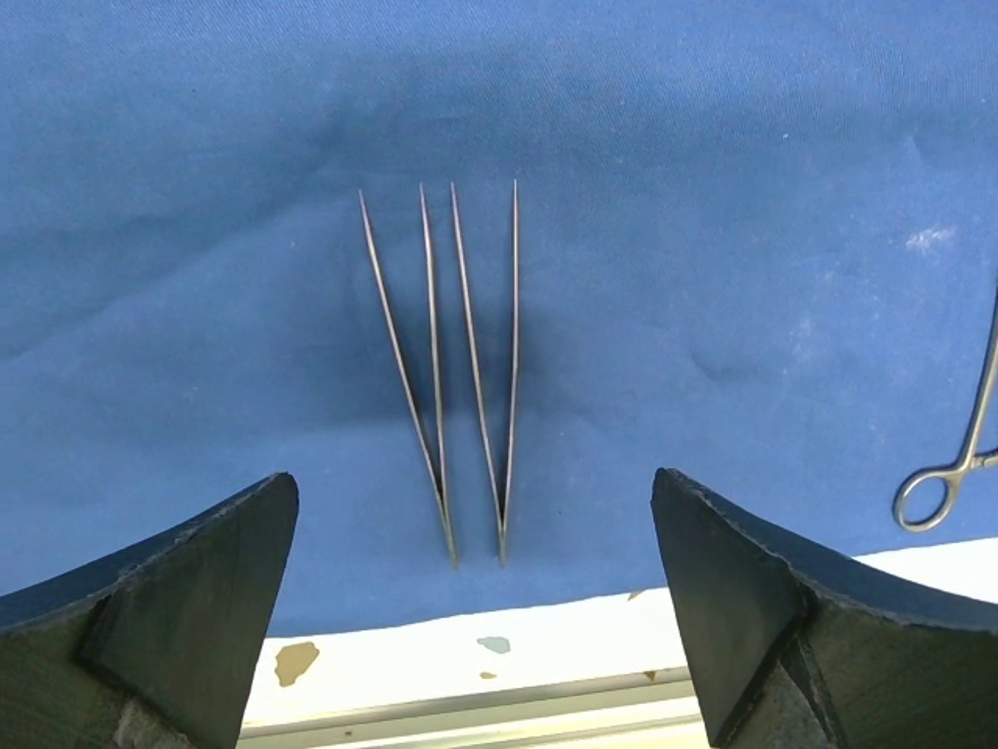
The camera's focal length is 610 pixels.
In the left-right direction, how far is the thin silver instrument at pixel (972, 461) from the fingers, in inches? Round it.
7 inches to the right to line up with the thin silver instrument at pixel (972, 461).

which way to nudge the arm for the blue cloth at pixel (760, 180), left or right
Right.

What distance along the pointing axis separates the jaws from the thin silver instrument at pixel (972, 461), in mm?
Something like 50 millimetres.

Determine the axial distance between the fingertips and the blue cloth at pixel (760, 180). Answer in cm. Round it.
8 centimetres or so.

